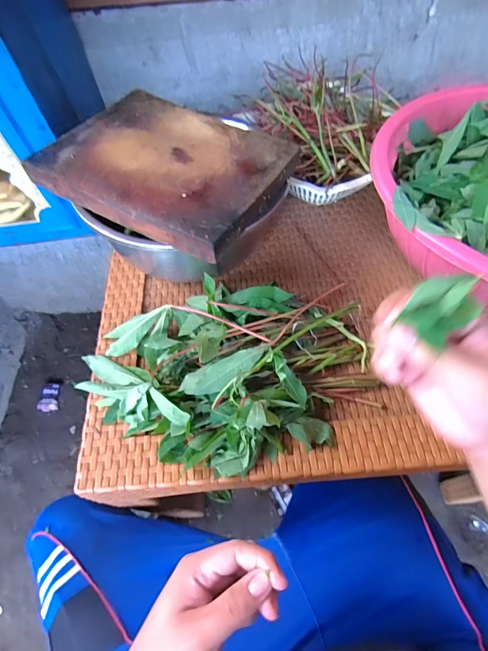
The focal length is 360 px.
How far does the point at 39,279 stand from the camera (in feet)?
4.088

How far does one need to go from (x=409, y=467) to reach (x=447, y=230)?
10.79 inches

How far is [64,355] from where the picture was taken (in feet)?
4.486

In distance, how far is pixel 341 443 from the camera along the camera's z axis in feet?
1.439

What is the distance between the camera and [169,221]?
1.375ft

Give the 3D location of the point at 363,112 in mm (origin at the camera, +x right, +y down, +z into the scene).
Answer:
(201, -359, 615)

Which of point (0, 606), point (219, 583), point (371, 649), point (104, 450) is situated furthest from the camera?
point (0, 606)

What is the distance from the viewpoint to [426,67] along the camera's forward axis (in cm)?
81.1

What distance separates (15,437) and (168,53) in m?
1.154

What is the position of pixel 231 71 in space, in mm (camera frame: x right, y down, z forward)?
(-27, -544, 783)

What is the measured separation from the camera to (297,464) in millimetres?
428

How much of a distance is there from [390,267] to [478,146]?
0.630 ft

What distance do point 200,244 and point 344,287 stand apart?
0.852 feet

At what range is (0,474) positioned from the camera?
1104mm

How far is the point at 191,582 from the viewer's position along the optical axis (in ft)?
0.943

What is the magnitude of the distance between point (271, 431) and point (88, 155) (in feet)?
1.425

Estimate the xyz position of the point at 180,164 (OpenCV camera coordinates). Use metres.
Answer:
(-0.086, -0.215, 0.490)

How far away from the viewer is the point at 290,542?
0.510 meters

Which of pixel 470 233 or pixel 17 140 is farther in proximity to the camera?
pixel 17 140

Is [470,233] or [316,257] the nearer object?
[470,233]

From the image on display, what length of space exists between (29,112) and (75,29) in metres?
0.315

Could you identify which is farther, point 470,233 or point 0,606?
point 0,606

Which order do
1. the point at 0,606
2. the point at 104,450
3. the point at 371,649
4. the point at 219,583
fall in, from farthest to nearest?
the point at 0,606 → the point at 104,450 → the point at 371,649 → the point at 219,583
